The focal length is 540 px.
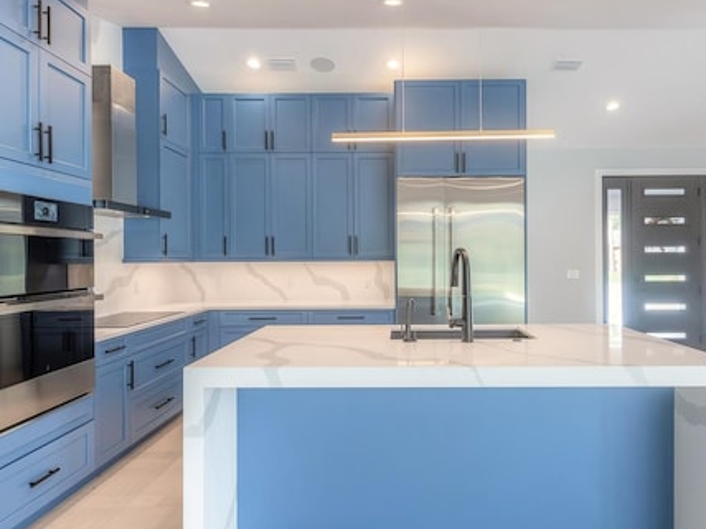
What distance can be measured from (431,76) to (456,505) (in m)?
3.69

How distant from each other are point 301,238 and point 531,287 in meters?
3.02

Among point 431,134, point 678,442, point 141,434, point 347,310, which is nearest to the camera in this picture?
point 678,442

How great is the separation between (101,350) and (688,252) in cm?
648

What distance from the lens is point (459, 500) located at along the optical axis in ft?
7.47

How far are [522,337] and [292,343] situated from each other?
1.07 metres

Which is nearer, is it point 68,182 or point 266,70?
point 68,182

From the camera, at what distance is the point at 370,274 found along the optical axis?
5.46m

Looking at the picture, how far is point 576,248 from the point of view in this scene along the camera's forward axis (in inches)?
254

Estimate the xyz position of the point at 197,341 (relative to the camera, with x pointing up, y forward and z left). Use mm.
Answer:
(-642, 4660, 1282)

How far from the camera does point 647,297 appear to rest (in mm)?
6504

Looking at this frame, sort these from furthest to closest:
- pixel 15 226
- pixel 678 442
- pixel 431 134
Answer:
1. pixel 431 134
2. pixel 15 226
3. pixel 678 442

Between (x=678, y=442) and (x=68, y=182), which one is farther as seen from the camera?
(x=68, y=182)

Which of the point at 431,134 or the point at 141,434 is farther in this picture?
the point at 141,434

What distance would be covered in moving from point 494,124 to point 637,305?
11.2 ft

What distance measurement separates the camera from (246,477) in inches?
91.5

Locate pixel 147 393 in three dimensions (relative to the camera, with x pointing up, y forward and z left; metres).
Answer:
(-0.88, 3.88, 1.40)

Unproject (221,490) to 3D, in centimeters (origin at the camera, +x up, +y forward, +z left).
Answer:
(-87, 217, 50)

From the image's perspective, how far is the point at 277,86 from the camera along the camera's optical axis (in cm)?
507

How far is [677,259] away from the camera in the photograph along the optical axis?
21.2 feet

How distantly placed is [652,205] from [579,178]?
38.2 inches

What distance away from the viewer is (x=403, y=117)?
4735 millimetres

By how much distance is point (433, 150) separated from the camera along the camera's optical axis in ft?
15.3
